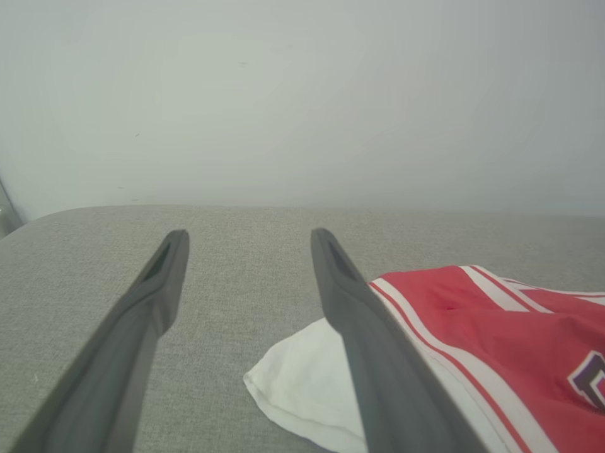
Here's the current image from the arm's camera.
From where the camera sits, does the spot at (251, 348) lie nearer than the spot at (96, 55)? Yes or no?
Yes.

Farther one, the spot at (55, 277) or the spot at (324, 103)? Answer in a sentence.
Comparing how far the spot at (55, 277) and the spot at (324, 103) are from the camera, the farther is the spot at (324, 103).

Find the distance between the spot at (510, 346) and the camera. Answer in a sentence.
The spot at (510, 346) has a depth from the camera of 195 mm.

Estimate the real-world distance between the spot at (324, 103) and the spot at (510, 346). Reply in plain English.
Straight-line distance, the spot at (324, 103) to the spot at (510, 346): 435 mm.

